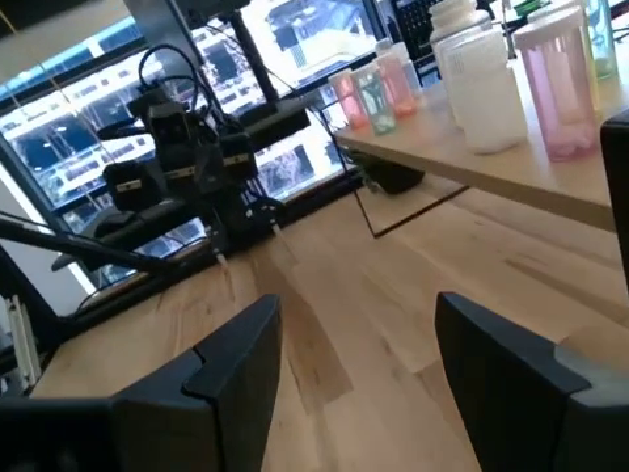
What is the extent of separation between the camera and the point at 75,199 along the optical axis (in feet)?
10.712

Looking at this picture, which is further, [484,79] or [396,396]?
[396,396]

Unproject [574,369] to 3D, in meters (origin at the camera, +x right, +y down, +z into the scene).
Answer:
(0.041, 0.021, 0.065)

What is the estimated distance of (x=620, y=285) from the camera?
0.315 meters

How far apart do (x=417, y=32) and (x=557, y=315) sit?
2.230 meters

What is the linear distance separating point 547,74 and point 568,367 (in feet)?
0.523

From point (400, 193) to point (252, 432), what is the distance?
0.614 metres

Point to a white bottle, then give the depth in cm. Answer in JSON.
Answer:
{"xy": [482, 80], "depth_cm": 22.3}

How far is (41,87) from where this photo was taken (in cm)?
299.4

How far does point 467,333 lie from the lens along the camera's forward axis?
8.7cm

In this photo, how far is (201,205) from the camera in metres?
0.755

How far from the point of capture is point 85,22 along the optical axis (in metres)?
2.934

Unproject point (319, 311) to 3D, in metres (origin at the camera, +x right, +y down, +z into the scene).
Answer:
(0.005, 0.082, 0.462)

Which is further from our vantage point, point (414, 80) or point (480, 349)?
point (414, 80)

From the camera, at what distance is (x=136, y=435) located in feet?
0.129

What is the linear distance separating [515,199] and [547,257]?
0.689ft

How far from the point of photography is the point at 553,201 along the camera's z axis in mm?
180

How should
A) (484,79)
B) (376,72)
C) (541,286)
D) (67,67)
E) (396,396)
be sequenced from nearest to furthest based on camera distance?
(484,79), (396,396), (541,286), (376,72), (67,67)
